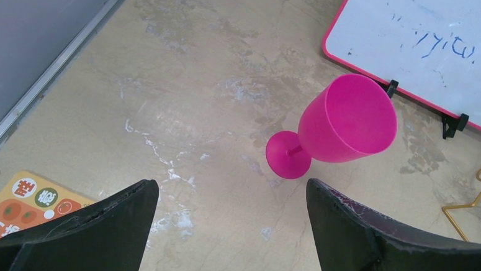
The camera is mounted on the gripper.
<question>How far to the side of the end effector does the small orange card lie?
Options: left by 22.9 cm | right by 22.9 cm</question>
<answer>left by 22.9 cm</answer>
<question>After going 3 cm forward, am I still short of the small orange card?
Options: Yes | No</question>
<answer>Yes</answer>
